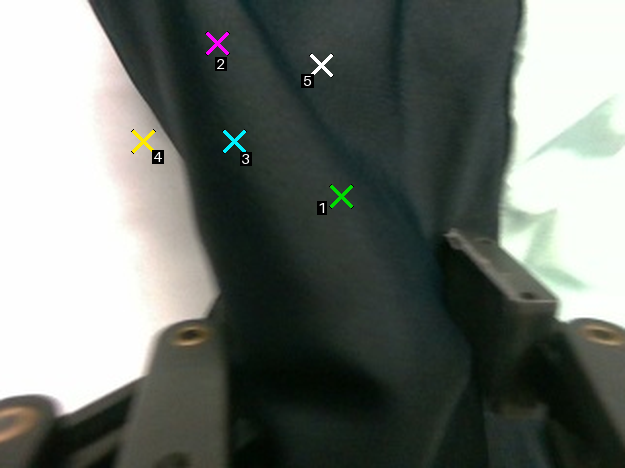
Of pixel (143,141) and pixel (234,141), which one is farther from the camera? That would be pixel (143,141).
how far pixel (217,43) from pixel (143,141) About 5.8 cm, straight-line.
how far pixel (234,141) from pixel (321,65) I'd say 2.2 cm.
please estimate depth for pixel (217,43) Roughly 6.9 cm from the viewpoint.
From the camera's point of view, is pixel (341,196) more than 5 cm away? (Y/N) Y.
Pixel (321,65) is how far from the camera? Somewhere near 7.7 cm.
